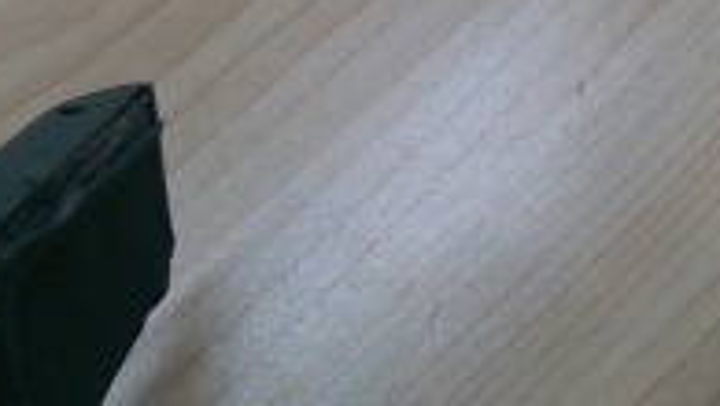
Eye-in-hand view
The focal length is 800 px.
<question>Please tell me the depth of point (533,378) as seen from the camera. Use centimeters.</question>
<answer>11.9 centimetres.</answer>
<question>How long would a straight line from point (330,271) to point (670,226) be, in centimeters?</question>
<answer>5.6 centimetres.</answer>
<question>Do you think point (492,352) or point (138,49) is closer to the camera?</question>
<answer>Point (492,352).</answer>
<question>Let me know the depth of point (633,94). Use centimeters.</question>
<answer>14.0 centimetres.</answer>
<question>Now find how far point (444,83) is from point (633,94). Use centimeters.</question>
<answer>3.4 centimetres.</answer>
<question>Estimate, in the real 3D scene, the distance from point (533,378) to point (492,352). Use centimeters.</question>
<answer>0.7 centimetres.</answer>
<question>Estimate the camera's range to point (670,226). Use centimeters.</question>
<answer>13.0 centimetres.</answer>
